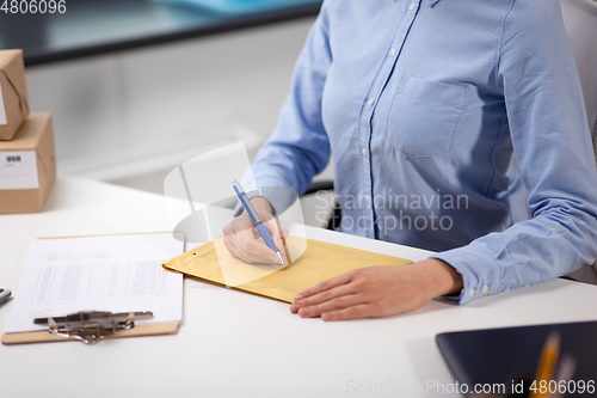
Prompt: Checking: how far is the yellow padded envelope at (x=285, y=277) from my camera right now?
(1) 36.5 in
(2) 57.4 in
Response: 1

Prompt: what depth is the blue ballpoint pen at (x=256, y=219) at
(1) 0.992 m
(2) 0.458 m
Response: 1

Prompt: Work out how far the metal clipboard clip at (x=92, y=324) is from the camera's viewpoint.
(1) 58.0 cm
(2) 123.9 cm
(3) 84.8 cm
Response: 3

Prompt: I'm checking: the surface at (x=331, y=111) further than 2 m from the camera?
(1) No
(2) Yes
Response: 1

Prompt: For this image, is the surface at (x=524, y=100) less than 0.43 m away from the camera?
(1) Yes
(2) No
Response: 2

